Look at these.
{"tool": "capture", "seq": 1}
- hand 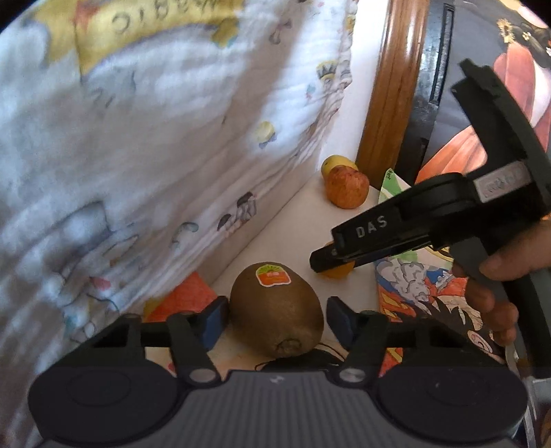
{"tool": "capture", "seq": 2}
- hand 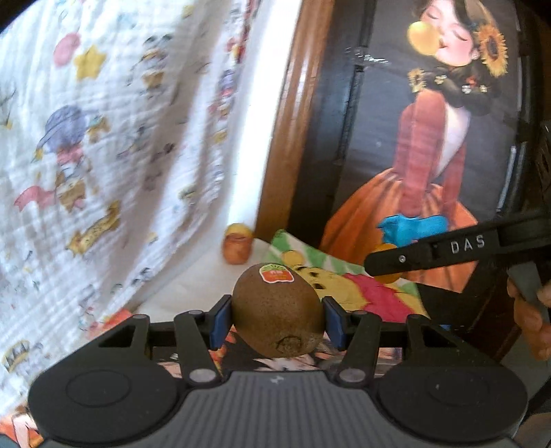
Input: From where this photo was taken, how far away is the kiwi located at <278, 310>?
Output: 12.1 centimeters
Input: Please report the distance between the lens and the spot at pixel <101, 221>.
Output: 19.3 centimeters
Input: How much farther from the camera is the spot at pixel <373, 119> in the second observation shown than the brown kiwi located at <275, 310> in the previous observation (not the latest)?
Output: 54.0 centimeters
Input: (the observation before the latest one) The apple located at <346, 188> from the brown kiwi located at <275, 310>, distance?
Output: 25.2 centimeters
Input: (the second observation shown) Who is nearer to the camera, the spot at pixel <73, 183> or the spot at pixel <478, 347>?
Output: the spot at pixel <73, 183>
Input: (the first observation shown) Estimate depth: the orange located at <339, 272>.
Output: 20.9 centimeters
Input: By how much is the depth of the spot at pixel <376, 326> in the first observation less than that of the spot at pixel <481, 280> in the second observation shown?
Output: 65.2 centimeters
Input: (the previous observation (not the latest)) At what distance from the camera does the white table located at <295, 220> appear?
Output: 28.9 centimeters
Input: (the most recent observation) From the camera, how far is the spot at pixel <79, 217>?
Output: 16.6 centimeters
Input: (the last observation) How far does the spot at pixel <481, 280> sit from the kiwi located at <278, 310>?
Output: 100.3 centimeters
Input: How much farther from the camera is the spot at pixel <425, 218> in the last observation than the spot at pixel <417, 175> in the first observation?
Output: 12.6 centimeters
